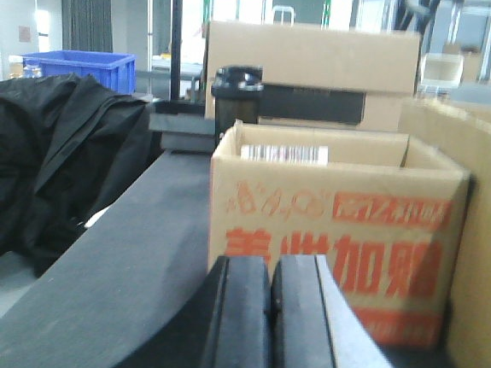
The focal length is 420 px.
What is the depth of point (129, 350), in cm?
33.1
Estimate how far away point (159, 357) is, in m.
0.066
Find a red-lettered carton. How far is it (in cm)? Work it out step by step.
Location: (378, 207)
Opposite edges: (211, 205), (456, 251)
Size in the image = √((456 - 211)² + (251 - 205)²) = 249 px
Real size ≈ 19.5 cm
Depth = focal length × real size / size in the image = 420 × 19.5 / 249 = 32.9 cm
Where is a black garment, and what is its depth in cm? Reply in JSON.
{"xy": [74, 137], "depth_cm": 104.1}
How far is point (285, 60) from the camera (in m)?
0.866
